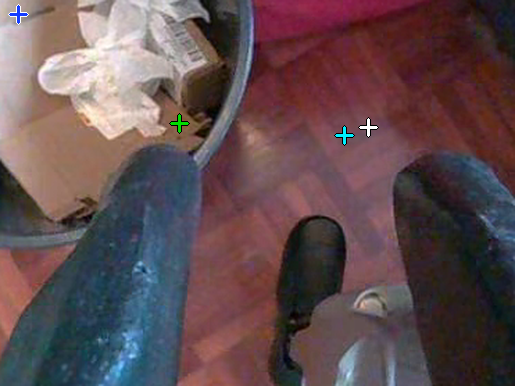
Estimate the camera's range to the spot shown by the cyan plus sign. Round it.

Around 66 cm

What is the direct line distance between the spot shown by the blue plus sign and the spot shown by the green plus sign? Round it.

Around 17 cm

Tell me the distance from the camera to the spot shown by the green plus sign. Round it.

Around 49 cm

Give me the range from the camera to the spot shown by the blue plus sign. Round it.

Around 46 cm

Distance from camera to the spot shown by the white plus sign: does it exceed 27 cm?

Yes

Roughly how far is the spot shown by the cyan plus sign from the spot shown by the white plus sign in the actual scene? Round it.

Around 3 cm

